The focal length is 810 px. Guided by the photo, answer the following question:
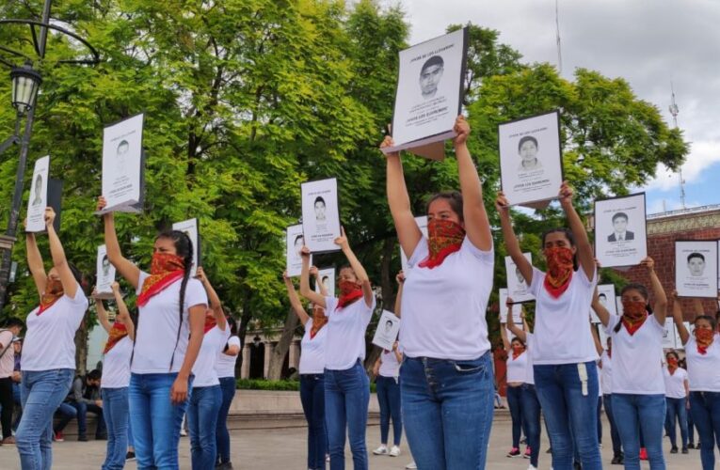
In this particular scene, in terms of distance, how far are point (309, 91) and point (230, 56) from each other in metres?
2.31

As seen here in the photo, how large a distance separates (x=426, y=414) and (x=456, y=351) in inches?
12.9

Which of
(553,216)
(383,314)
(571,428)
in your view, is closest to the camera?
(571,428)

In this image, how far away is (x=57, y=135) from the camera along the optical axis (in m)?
19.6

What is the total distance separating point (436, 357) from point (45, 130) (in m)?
17.8

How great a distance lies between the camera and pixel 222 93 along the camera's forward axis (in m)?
21.5

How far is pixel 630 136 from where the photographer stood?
30.2 metres

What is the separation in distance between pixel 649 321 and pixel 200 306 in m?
3.99

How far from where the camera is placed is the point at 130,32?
20047mm

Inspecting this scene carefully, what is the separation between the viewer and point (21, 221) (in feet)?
62.6

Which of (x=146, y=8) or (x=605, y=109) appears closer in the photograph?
(x=146, y=8)

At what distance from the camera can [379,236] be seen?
1051 inches

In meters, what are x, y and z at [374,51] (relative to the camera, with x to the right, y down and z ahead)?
(0.47, -6.08, 26.75)

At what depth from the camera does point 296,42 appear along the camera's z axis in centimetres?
2252

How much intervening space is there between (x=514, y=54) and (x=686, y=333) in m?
24.4

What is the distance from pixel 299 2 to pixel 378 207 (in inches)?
258

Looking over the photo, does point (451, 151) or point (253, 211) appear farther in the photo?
point (451, 151)

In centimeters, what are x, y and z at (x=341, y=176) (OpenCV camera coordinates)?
(-54, -170, 2342)

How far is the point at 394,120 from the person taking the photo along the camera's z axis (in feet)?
14.2

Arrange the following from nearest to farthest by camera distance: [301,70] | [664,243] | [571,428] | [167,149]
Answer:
[571,428], [167,149], [301,70], [664,243]

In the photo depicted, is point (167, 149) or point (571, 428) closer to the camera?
point (571, 428)

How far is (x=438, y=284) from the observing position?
12.4 ft

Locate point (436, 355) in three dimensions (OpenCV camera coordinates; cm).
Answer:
(35, 55, 371)
